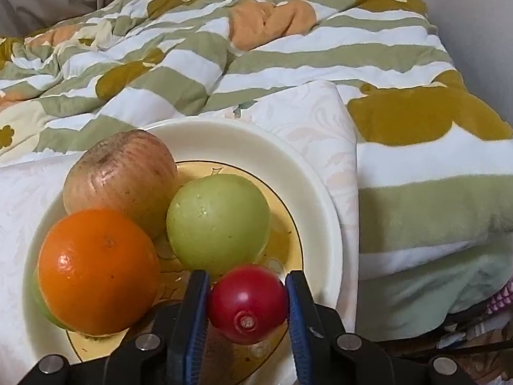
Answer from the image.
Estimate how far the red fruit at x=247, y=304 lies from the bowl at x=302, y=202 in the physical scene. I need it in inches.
Looks like 3.4 in.
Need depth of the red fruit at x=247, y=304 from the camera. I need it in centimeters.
Depth: 10.0 cm.
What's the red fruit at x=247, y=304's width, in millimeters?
I'd say 27 mm.
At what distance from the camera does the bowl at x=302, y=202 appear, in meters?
Close to 0.176 m.
